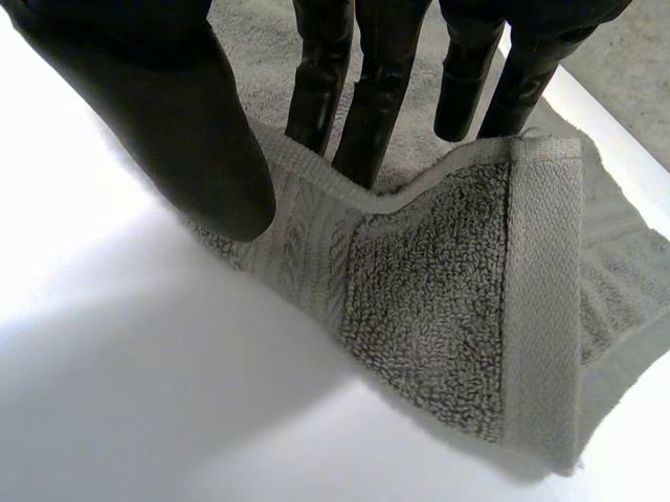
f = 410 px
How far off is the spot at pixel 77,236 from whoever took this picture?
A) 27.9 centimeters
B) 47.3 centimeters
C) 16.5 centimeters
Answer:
C) 16.5 centimeters
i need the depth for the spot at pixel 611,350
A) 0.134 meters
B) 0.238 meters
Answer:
B) 0.238 meters
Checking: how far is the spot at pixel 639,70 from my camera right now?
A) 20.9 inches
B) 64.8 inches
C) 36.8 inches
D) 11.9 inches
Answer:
A) 20.9 inches
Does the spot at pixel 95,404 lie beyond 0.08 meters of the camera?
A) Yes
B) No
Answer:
A) Yes
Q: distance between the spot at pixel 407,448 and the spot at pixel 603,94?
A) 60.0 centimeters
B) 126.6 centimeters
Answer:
A) 60.0 centimeters
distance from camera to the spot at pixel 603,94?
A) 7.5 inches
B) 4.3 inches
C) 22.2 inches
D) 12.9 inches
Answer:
C) 22.2 inches
